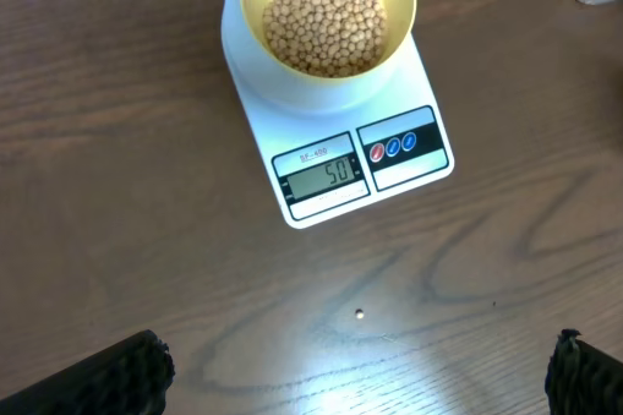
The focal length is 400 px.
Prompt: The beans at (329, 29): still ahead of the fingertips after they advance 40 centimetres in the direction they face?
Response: nope

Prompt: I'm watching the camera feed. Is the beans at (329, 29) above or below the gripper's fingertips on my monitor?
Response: above

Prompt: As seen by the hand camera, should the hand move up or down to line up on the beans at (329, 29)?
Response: up

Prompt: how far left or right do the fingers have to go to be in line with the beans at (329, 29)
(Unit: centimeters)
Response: left: 2.5 centimetres

